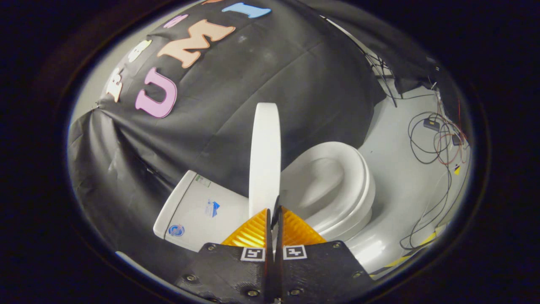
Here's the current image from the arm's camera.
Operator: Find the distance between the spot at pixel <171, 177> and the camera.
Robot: From the viewpoint of this photo, the spot at pixel <171, 177> is 0.625m away.
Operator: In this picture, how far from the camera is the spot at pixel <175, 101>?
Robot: In camera coordinates, the spot at pixel <175, 101> has a depth of 0.558m.
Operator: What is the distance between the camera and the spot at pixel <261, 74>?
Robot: From the lens, the spot at pixel <261, 74> is about 0.541m away.
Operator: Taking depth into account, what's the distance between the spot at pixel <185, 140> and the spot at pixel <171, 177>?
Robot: The actual distance between the spot at pixel <185, 140> and the spot at pixel <171, 177> is close to 0.259m.
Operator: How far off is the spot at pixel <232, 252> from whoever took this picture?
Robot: The spot at pixel <232, 252> lies at roughly 0.064m from the camera.
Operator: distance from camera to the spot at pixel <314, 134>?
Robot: From the viewpoint of this photo, the spot at pixel <314, 134> is 0.726m away.
